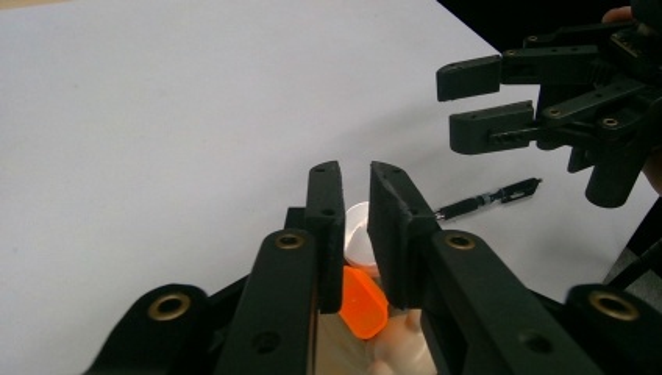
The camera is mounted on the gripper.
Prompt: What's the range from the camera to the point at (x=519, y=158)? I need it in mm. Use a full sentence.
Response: Seen from the camera, the point at (x=519, y=158) lies at a depth of 361 mm.

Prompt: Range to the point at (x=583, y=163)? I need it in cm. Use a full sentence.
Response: The range from the camera to the point at (x=583, y=163) is 18.6 cm.

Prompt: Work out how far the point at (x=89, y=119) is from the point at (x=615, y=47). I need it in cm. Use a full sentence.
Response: The point at (x=89, y=119) and the point at (x=615, y=47) are 35.2 cm apart.

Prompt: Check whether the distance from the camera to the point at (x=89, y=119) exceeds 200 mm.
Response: Yes

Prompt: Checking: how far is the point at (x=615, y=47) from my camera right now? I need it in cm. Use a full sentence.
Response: In this image, the depth of the point at (x=615, y=47) is roughly 18.6 cm.

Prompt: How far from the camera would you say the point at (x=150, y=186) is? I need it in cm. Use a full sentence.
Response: The camera sees the point at (x=150, y=186) at a depth of 24.3 cm.

